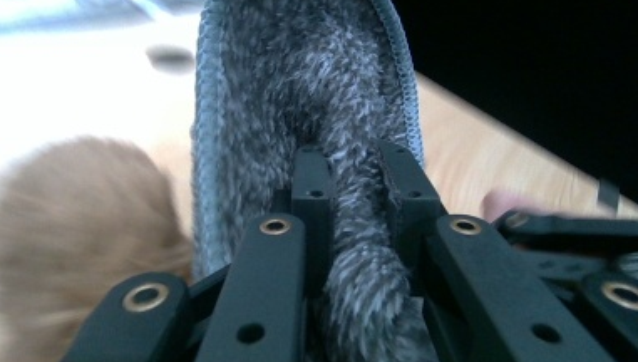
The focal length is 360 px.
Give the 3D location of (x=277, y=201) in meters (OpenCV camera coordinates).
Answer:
(-0.011, 0.005, 0.095)

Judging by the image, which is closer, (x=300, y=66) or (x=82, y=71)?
(x=300, y=66)

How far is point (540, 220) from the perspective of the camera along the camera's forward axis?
148 millimetres

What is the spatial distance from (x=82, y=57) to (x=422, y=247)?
0.410m

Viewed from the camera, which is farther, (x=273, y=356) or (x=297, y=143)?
(x=297, y=143)

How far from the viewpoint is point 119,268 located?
8.74 inches

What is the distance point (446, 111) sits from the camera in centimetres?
44.5

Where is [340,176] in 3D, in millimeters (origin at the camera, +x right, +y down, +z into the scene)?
(6, -1, 104)

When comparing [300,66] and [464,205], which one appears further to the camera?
[464,205]

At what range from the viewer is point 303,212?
83 mm

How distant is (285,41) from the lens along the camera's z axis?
132mm

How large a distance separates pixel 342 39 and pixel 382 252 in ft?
0.290

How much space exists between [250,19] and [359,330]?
10.2 cm

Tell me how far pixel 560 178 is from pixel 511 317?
0.417 m

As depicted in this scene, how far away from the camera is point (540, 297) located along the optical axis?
54mm

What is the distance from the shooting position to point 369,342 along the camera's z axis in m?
0.072

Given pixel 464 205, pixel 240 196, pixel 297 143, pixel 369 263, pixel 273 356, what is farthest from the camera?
pixel 464 205

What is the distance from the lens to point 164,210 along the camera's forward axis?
254 millimetres

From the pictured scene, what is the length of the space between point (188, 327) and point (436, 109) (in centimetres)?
43.0

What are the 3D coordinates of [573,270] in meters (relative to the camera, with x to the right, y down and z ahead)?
(0.096, 0.034, 0.135)

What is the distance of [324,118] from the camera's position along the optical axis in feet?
0.402

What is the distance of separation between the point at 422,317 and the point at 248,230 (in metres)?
0.041

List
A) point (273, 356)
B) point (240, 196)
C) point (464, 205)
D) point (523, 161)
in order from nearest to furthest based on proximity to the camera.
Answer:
1. point (273, 356)
2. point (240, 196)
3. point (464, 205)
4. point (523, 161)
